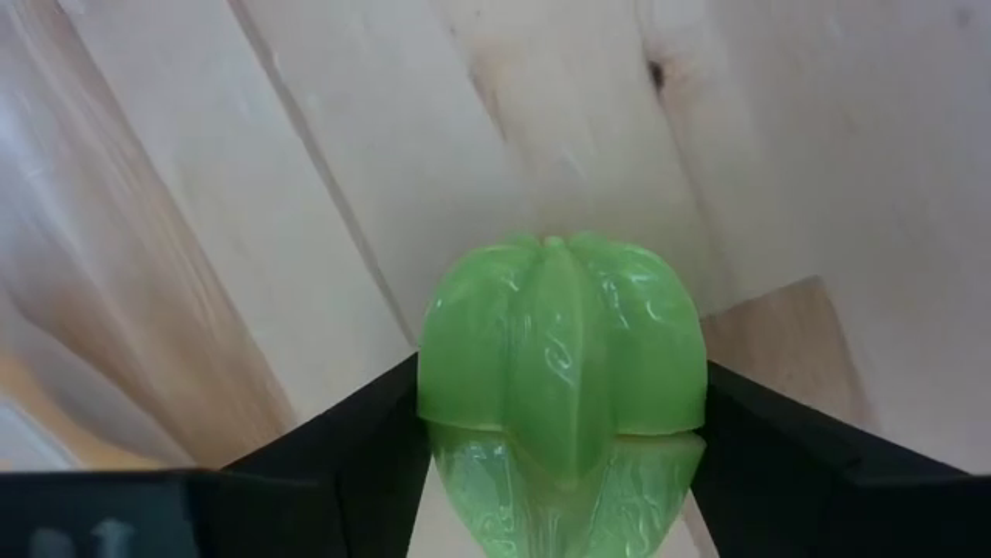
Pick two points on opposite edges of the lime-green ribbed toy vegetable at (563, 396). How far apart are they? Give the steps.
Actual size ≈ 4.9 cm
Opposite edges: (418, 396), (703, 396)
Size in the image = 703 - 418 = 285 px
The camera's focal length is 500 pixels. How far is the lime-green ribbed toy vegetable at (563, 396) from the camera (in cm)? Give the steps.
Depth = focal length × actual size / size in the image = 500 × 4.9 / 285 = 8.6 cm
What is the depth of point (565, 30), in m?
0.100
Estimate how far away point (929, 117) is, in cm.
8.9
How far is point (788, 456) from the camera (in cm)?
6.5
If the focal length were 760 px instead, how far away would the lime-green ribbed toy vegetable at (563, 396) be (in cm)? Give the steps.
Depth = focal length × actual size / size in the image = 760 × 4.9 / 285 = 13.1 cm
